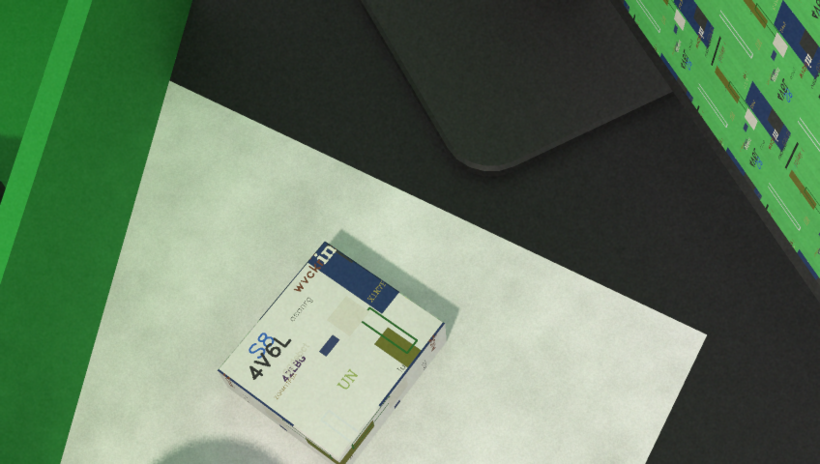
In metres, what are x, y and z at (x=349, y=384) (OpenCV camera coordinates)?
(-0.028, 0.071, 0.578)

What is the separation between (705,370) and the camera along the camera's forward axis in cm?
60.1

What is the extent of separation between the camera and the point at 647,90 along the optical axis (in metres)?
0.66

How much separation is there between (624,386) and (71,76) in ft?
0.97

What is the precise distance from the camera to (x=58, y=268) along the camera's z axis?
565mm

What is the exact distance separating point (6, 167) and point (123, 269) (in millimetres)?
90

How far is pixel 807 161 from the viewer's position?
1.518ft

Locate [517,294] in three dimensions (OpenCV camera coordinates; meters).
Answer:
(0.054, 0.031, 0.622)

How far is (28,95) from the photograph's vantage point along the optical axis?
0.68m

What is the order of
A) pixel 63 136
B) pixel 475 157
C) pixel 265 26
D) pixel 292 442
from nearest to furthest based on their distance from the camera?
pixel 63 136, pixel 292 442, pixel 475 157, pixel 265 26

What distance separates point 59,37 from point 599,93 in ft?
0.90

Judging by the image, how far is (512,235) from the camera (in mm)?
636

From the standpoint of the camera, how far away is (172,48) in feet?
2.24

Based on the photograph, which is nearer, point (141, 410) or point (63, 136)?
point (63, 136)

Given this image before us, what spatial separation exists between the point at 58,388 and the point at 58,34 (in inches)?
6.46

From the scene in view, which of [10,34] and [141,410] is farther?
[10,34]

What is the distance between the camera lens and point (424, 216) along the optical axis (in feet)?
2.11
